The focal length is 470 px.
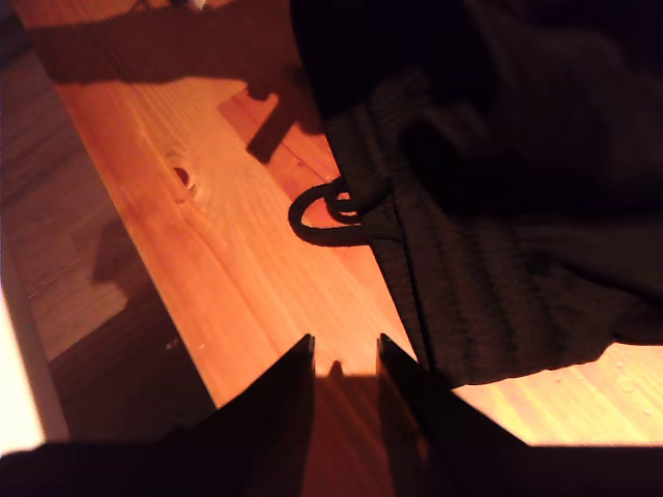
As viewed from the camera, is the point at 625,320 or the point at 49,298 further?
the point at 49,298

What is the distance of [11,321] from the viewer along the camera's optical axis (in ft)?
0.87

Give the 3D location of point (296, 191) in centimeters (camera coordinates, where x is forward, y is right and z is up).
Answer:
(27.4, -2.4, 3.3)

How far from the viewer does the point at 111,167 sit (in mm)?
320

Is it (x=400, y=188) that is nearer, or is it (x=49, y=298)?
(x=400, y=188)

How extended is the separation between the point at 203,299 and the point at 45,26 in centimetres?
34.7

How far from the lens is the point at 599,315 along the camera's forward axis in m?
0.19

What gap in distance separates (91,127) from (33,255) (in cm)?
122.8

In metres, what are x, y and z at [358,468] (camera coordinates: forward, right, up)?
(0.199, 0.009, -0.093)

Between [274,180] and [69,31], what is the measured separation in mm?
279

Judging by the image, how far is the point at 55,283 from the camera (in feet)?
4.22

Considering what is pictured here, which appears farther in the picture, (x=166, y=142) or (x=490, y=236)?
(x=166, y=142)

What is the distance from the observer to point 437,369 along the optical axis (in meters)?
0.19

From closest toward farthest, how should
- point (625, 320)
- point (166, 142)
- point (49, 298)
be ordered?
point (625, 320) → point (166, 142) → point (49, 298)

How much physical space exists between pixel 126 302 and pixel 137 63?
93.9cm

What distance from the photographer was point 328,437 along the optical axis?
0.21 m

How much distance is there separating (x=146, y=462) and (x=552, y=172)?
0.730 ft

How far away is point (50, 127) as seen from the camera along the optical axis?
1.60 meters

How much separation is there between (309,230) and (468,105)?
109 mm

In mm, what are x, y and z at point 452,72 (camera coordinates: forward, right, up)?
(265, 64, 99)

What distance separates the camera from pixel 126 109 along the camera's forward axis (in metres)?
0.34

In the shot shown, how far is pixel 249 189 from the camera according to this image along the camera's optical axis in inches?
11.12

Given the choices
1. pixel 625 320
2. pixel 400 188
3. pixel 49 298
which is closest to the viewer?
pixel 625 320
